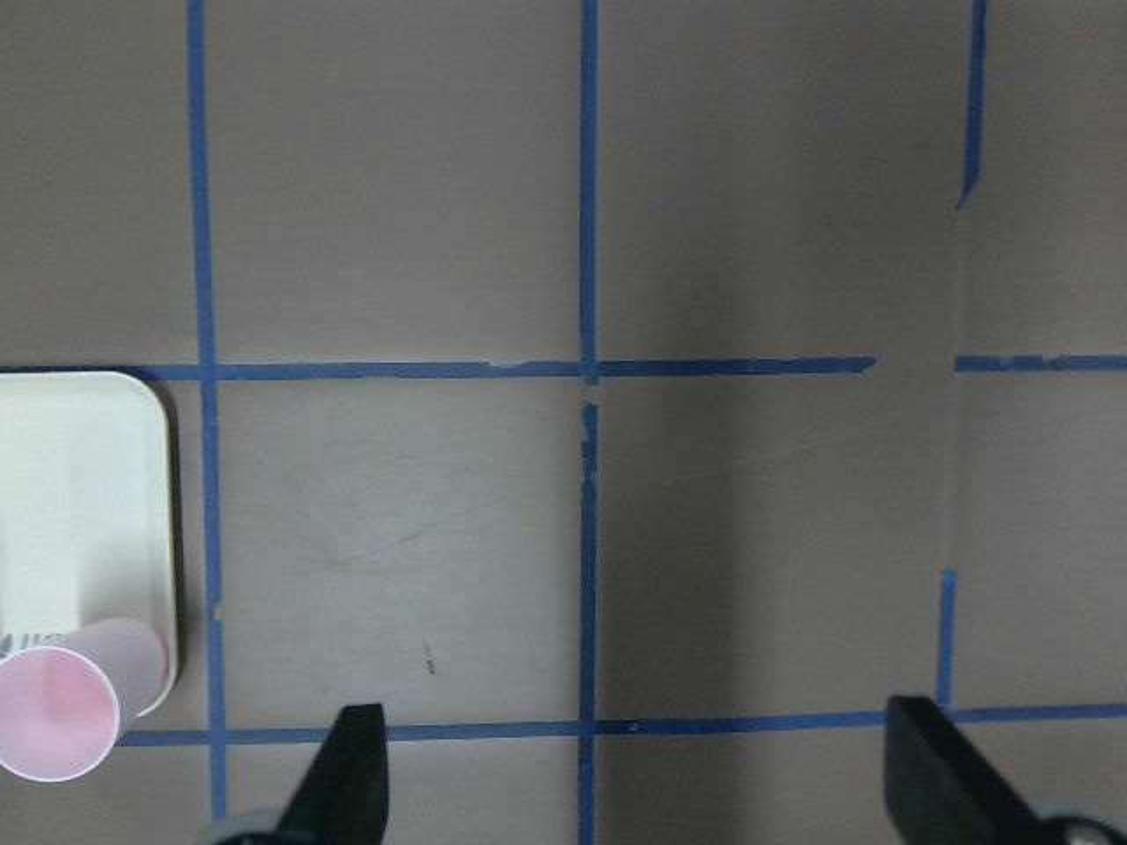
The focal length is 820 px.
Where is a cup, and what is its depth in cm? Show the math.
Pixel: (76, 690)
Edges: (83, 627), (83, 773)
Size in pixels = 773 - 627 = 146 px
True size: about 7.7 cm
Depth = focal length * true size / size in pixels = 820 * 7.7 / 146 = 43.2 cm
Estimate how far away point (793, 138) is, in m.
0.519
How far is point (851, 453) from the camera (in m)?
0.526
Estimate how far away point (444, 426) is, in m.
0.517
